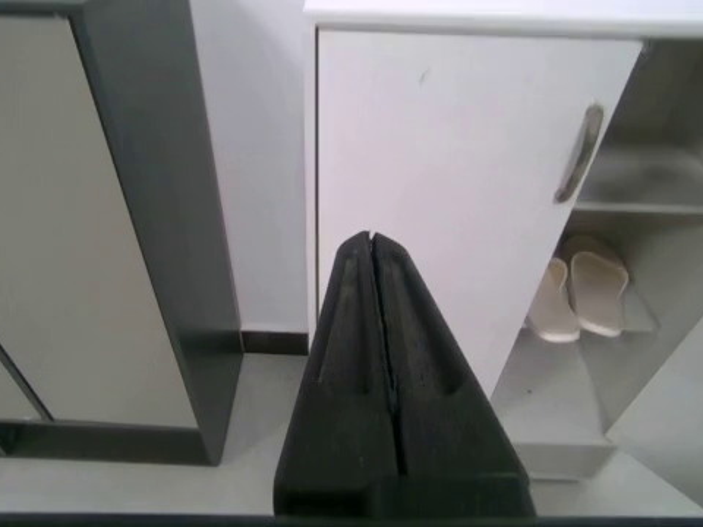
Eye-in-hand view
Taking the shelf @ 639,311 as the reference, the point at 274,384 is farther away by 270 mm.
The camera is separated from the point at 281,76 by 666 mm.
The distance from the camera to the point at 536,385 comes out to 875 mm.
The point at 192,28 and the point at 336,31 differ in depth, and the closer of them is the point at 336,31.
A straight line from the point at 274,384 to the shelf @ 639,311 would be 668 mm long.
